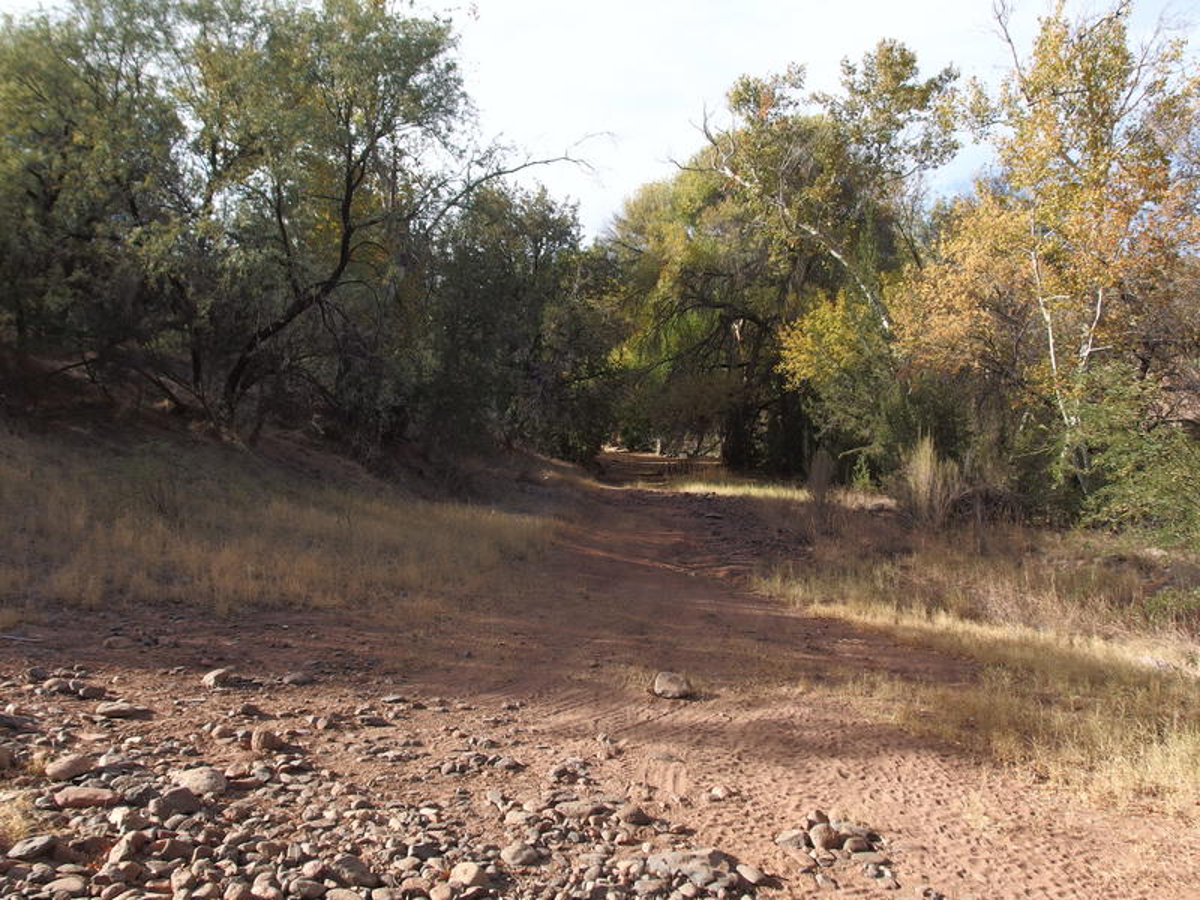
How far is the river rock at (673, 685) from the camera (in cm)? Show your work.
Edge pixels: (651, 686), (695, 692)
True span ≈ 38.1 cm
Span in the image = √((695 − 651)² + (692 − 686)²) = 44 px
Focal length ≈ 790 px
Depth = focal length × true span ÷ span in the image = 790 × 38.1 ÷ 44 = 684.1 cm
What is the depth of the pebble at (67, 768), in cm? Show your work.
Edge pixels: (45, 775), (94, 758)
True span ≈ 26.0 cm
Span in the image = √((94 − 45)² + (775 − 758)²) = 52 px
Depth = focal length × true span ÷ span in the image = 790 × 26.0 ÷ 52 = 395.0 cm
